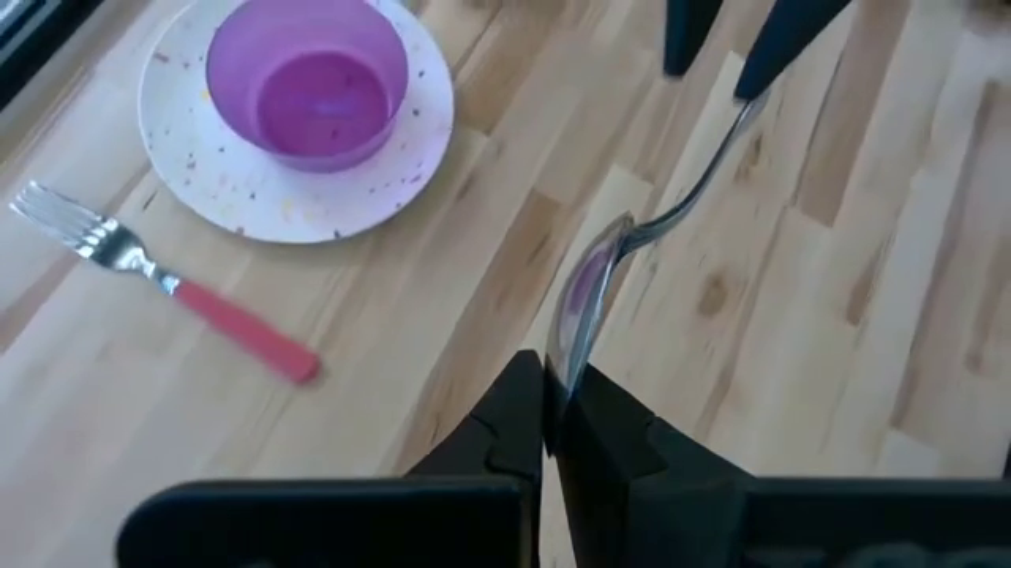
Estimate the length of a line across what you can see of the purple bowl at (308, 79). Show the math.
Actual size: about 11.9 cm
Opposite edges: (209, 85), (406, 85)
Apparent size = 406 - 209 = 197 px
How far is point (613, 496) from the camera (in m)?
0.065
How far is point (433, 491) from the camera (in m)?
0.034
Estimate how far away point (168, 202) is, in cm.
31.9
